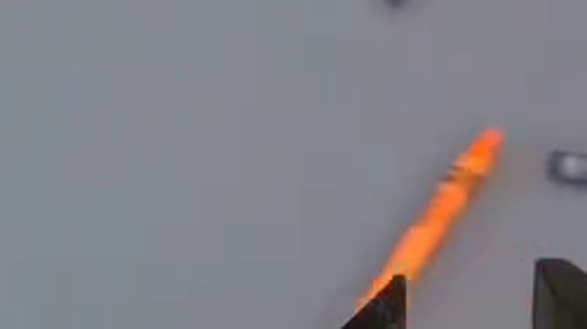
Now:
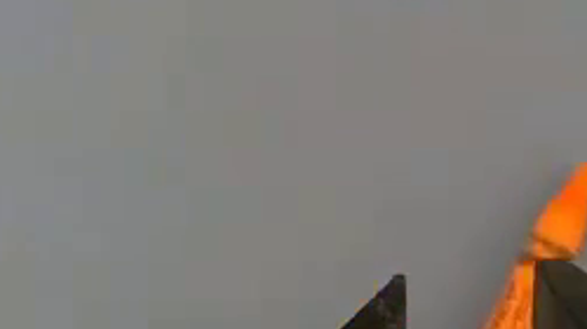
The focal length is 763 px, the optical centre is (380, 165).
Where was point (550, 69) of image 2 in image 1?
[482, 72]
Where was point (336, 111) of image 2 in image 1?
[351, 81]
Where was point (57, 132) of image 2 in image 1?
[175, 72]
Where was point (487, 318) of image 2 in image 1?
[425, 208]
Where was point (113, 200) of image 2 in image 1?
[209, 117]
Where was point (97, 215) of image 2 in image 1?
[198, 124]
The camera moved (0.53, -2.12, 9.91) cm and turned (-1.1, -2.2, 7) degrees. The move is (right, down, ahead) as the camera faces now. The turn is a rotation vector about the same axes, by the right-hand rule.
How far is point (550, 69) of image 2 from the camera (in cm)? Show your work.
In image 1: (482, 72)
Lens distortion: small
Without the rotation = (482, 72) rotated by (1.1, 2.2, -7) degrees = (499, 43)
Disparity in x = 499 − 550 = -51 px
Pixels from centre = 499 − 380 = 119 px
Depth = (focal length × move right − pixels from centre × move ahead) ÷ disparity = (763 × 0.53 − 119 × 9.91) ÷ (-51) = (404.39 − 1179.29) ÷ (-51) = -774.9 ÷ (-51) = 15.2 cm
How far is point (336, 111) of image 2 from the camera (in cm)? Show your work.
In image 1: (351, 81)
Lens distortion: small
Without the rotation = (351, 81) rotated by (1.1, 2.2, -7) degrees = (369, 69)
Disparity in y = 69 − 111 = -42 px
Pixels from centre = 69 − 165 = -96 px
Depth = (focal length × move down − pixels from centre × move ahead) ÷ disparity = (763 × (-2.12) − (-96) × 9.91) ÷ (-42) = (-1617.56 − (-951.36)) ÷ (-42) = -666.2 ÷ (-42) = 15.9 cm
